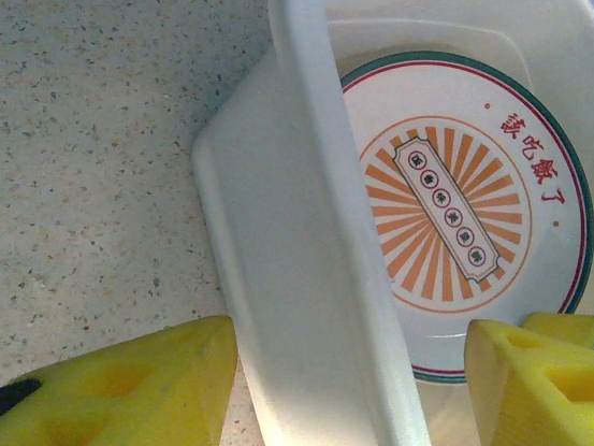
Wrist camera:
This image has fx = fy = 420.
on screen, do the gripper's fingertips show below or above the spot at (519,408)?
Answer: Above.
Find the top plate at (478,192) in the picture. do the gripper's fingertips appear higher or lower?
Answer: Lower.
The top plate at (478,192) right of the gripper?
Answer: Yes.
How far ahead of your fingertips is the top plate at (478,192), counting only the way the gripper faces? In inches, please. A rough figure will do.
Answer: Around 6 in.
